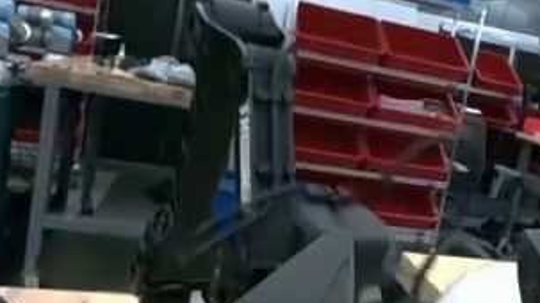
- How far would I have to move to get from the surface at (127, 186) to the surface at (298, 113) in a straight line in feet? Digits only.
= 3.3
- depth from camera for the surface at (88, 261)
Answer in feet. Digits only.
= 8.8
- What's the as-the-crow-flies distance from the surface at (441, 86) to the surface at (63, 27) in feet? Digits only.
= 6.9
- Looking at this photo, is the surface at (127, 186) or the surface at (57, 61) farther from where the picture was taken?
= surface at (127, 186)
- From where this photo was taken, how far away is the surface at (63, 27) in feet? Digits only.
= 10.4
